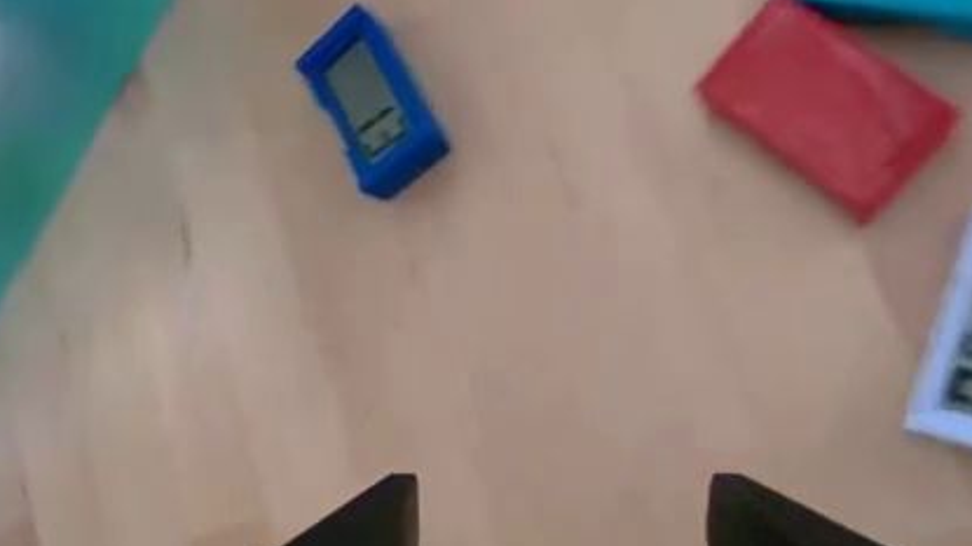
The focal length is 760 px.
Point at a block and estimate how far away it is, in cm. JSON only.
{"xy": [837, 111], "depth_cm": 20.4}
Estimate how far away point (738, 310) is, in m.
0.228
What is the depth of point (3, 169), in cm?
33.1
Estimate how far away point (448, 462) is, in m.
0.266
